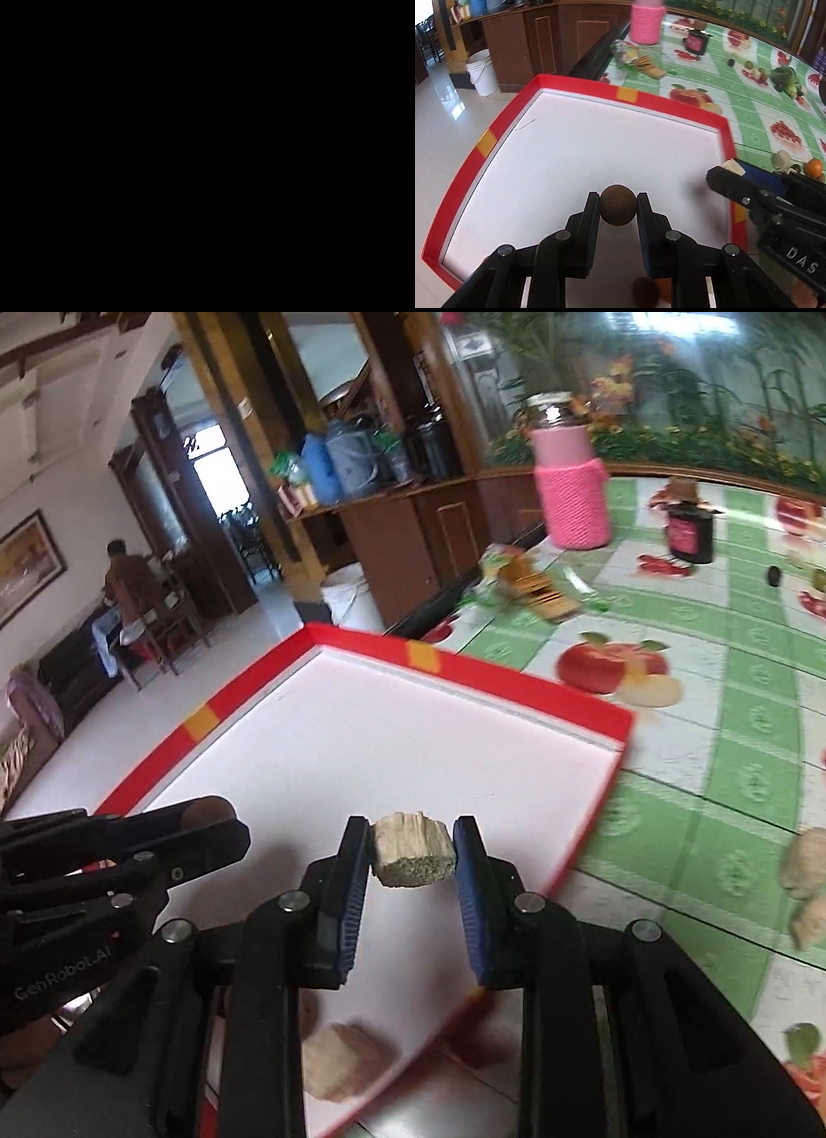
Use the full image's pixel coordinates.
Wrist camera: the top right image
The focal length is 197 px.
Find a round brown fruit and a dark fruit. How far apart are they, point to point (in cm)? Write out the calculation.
Round brown fruit: pixel (618, 208), depth ≈ 10.7 cm
Dark fruit: pixel (646, 293), depth ≈ 11.8 cm
Gap in the image plane ≈ 7.9 cm
Depth gap = 11.8 - 10.7 = 1.1 cm
Total distance = sqrt(gap in the image plane^2 + depth gap^2) = sqrt(7.9^2 + 1.1^2) = 8.0 cm
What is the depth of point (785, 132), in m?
0.27
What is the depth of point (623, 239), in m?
0.15
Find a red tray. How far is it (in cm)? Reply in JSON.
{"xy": [498, 135], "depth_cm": 18.7}
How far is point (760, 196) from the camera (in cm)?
9.2
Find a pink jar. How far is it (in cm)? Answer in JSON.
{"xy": [647, 15], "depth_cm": 37.7}
